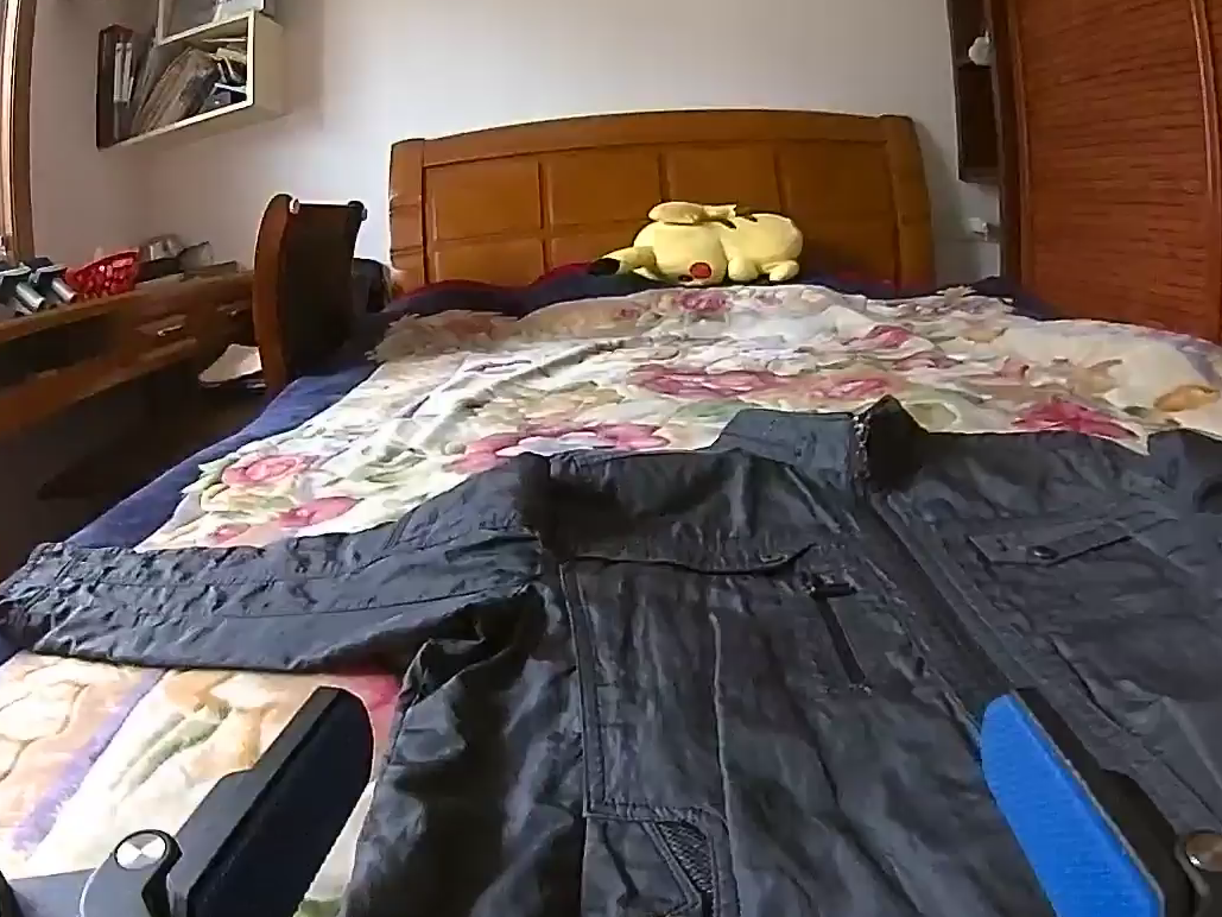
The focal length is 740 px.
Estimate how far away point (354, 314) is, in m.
1.403
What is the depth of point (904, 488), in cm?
47.5
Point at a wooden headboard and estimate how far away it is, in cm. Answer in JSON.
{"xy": [498, 207], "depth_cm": 167.7}
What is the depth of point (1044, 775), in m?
0.089
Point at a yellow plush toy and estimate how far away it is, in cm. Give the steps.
Location: (689, 244)
Edge pixels: (635, 239), (801, 251)
Size in the image = √((801 − 635)² + (251 − 239)²) = 166 px
Physical size ≈ 36.9 cm
Distance = focal length × physical size ÷ size in the image = 740 × 36.9 ÷ 166 = 164.5 cm
